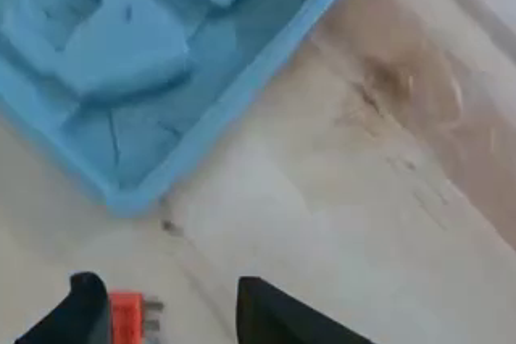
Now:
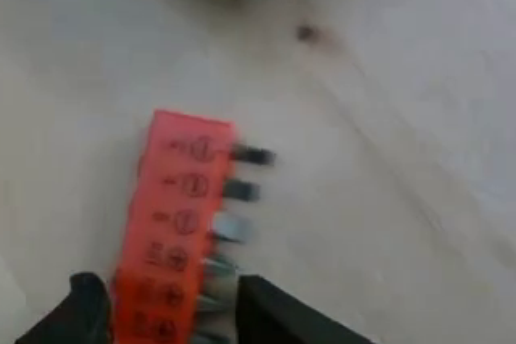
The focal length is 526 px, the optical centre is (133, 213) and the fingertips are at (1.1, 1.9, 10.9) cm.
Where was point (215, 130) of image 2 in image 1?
[134, 298]
